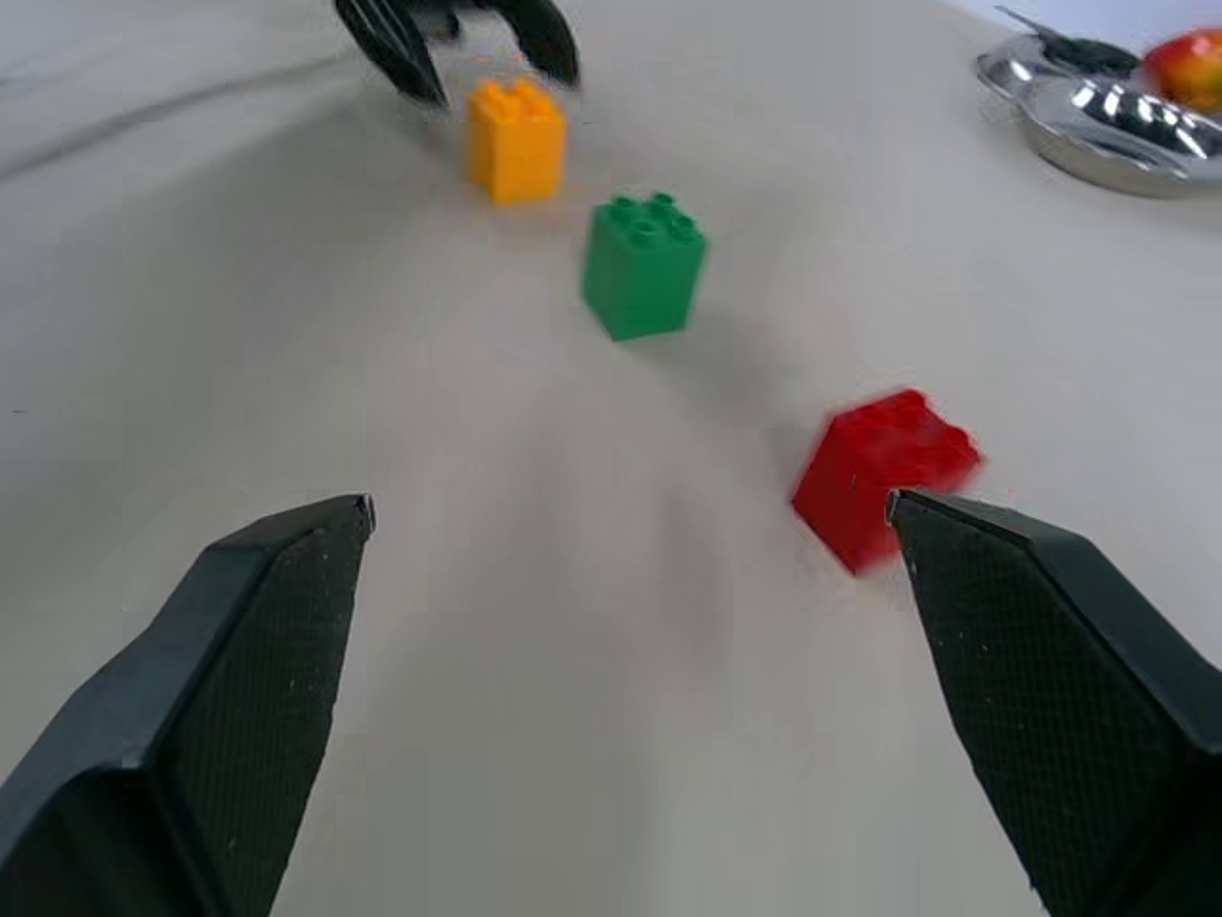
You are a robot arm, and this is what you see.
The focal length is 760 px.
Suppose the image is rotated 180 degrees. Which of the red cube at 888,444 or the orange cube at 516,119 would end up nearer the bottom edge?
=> the orange cube
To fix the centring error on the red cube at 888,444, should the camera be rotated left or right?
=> right
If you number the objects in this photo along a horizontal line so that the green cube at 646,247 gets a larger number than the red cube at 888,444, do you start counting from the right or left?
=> right
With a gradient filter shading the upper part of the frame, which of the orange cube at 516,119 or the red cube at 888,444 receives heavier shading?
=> the orange cube
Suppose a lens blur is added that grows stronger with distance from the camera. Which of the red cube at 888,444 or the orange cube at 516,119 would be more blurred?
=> the orange cube
